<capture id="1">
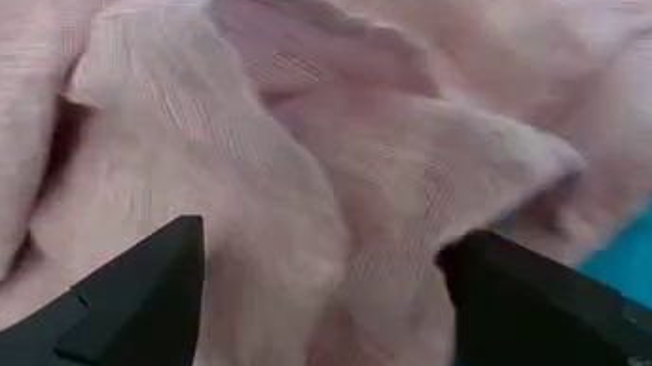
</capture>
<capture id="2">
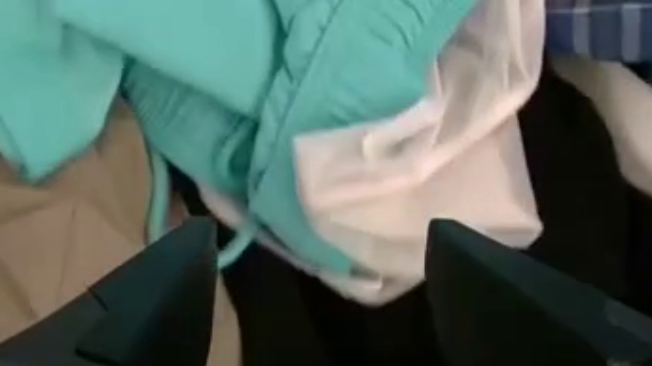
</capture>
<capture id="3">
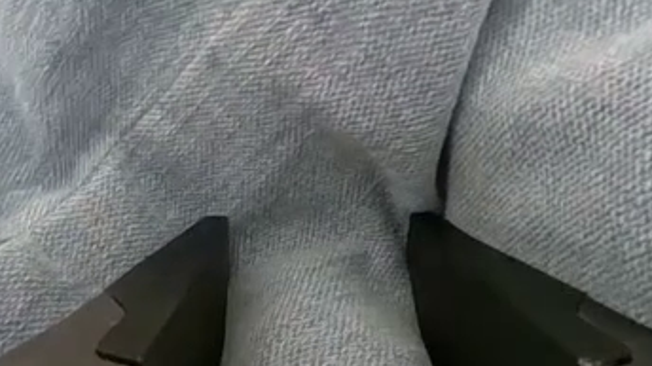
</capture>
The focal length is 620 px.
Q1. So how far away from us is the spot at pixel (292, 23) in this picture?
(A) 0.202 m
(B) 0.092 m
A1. B

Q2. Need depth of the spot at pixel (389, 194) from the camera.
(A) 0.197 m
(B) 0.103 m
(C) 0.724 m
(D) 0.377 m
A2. B

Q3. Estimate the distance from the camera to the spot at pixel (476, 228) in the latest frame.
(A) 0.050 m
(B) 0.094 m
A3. B

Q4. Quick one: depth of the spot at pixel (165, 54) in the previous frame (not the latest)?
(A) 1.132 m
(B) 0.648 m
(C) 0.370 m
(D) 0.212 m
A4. D

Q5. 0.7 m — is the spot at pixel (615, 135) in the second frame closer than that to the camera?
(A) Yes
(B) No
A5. A

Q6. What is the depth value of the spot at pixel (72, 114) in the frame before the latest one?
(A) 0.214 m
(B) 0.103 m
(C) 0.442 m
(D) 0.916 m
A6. A

